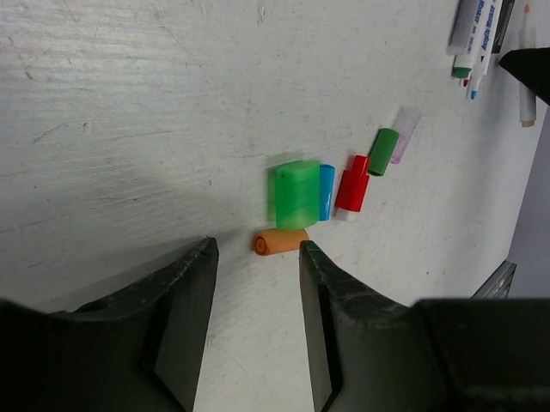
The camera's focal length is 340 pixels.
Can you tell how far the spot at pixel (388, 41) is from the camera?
20.3 centimetres or so.
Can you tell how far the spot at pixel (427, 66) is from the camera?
24.3 centimetres or so.
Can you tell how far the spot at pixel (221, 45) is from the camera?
13.0 centimetres or so.
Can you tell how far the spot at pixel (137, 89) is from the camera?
11.4 centimetres or so.
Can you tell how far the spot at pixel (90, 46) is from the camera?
10.1 centimetres or so.
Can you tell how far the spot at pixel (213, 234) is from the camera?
15.2 centimetres or so.
